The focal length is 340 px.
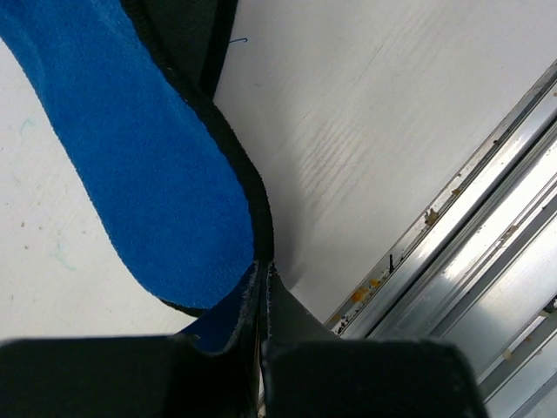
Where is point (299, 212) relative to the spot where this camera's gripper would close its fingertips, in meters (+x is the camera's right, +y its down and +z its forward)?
(0.016, -0.024, 0.023)

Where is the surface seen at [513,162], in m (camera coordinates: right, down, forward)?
(0.098, -0.021, 0.144)

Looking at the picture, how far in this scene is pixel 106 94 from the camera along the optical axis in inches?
7.31

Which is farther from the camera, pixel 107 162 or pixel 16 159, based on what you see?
pixel 16 159

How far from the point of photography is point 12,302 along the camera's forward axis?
0.226m

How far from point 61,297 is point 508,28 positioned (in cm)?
28.3

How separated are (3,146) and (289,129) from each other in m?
0.204

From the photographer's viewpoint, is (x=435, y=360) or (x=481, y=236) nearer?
(x=435, y=360)

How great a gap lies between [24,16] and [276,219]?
0.627 feet

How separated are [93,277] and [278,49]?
6.78 inches

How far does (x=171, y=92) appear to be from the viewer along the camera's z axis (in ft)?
0.557

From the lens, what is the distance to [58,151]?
0.708 ft

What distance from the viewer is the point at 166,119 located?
176mm

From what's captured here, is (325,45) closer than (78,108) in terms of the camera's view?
Yes

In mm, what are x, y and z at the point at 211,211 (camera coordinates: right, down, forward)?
(-36, 0, 171)

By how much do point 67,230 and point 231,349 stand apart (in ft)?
0.652

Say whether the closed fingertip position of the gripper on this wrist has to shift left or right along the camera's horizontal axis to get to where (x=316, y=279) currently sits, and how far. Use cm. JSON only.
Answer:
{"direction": "right", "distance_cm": 2.4}

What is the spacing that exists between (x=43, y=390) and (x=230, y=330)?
51mm

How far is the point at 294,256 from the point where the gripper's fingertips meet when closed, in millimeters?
27

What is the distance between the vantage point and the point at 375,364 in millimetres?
32

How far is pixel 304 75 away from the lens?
17.1 centimetres

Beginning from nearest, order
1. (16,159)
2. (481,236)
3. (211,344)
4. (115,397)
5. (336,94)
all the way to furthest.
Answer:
(115,397), (211,344), (481,236), (336,94), (16,159)

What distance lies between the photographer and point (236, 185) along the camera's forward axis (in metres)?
0.164

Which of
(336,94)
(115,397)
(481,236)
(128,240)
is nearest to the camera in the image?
(115,397)

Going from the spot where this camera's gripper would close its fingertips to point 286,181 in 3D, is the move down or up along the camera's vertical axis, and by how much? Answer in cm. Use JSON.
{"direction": "up", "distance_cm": 4.0}

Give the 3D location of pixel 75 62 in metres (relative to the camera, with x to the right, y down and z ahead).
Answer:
(-0.118, -0.084, 0.189)

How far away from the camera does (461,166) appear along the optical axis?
150 mm
